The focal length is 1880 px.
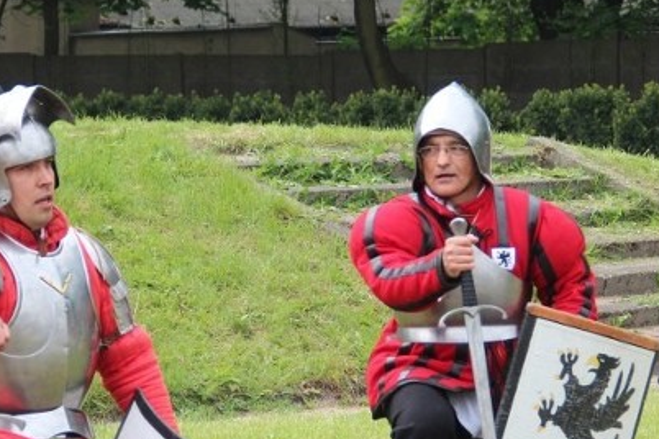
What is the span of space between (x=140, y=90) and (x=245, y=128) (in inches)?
552

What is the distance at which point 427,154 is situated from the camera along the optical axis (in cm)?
607

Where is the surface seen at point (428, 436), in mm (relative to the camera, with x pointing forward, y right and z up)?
(5847, 309, -676)

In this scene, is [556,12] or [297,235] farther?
[556,12]

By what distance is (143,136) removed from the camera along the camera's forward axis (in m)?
13.6

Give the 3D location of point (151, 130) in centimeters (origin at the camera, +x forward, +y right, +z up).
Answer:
(1398, -132, 67)

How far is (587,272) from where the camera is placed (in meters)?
6.14

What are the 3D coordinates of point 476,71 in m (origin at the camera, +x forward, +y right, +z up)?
(27.47, 2.12, 2.15)

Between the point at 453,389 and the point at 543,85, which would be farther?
the point at 543,85

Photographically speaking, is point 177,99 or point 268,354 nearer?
point 268,354

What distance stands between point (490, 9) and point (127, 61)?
234 inches

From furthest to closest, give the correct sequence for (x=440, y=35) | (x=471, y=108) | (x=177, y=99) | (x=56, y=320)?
(x=440, y=35), (x=177, y=99), (x=471, y=108), (x=56, y=320)

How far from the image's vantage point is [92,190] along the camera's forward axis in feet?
40.0

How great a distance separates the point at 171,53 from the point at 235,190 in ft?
59.3

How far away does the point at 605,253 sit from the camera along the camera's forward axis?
12877mm

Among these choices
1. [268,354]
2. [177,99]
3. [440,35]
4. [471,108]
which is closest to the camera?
[471,108]

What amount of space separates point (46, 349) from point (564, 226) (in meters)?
1.84

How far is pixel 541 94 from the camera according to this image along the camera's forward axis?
20.4 meters

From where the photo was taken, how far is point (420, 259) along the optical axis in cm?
593

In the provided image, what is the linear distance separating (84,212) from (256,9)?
64.5ft

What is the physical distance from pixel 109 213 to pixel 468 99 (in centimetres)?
612

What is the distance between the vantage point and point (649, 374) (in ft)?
19.7

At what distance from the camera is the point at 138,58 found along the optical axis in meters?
28.1
